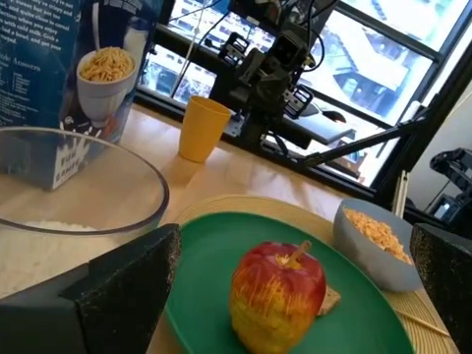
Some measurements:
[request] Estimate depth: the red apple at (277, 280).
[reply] 23.6 centimeters
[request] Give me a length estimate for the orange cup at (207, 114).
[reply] 11.9 centimeters
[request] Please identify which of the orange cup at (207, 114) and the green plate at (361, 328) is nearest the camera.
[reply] the green plate
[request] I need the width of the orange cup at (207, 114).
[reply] 6.8 centimeters
